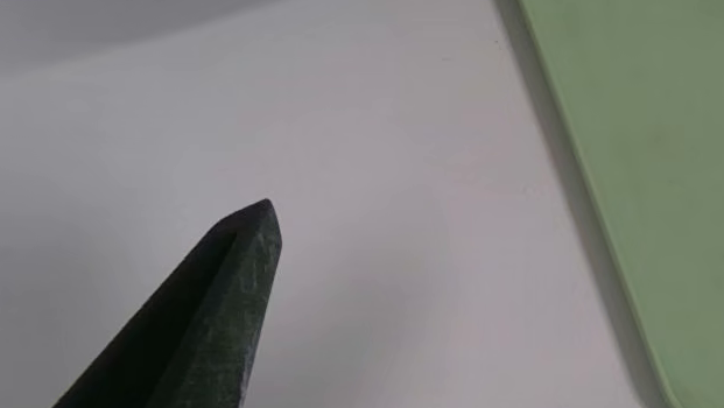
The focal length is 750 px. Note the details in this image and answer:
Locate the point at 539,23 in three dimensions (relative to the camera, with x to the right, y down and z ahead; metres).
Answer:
(0.071, -0.072, 0.296)

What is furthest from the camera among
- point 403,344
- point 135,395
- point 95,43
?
point 95,43

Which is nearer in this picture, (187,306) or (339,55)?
(187,306)

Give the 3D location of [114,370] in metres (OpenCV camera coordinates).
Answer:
(-0.028, 0.019, 0.091)

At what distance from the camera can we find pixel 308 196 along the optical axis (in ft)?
0.960

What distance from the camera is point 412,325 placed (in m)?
0.273

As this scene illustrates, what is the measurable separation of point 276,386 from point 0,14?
0.187 m

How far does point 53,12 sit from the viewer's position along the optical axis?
1.078 ft

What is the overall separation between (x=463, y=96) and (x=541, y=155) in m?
0.039

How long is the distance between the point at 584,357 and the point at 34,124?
22.7 cm

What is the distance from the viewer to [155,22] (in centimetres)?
32.1

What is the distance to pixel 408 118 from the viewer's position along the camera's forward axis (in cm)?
29.5

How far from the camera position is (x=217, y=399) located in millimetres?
101

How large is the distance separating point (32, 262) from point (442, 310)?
153 mm

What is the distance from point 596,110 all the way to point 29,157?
0.217 m

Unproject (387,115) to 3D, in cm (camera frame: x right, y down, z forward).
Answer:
(1.1, -3.4, 29.7)

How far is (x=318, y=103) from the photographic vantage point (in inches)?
11.89

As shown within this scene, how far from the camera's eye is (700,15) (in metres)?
0.287

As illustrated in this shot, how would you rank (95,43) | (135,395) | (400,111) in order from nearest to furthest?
(135,395) < (400,111) < (95,43)

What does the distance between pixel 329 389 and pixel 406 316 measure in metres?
0.038

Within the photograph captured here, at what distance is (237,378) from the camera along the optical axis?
11.0cm

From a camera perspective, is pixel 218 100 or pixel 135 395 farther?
pixel 218 100

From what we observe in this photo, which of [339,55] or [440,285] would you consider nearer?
[440,285]
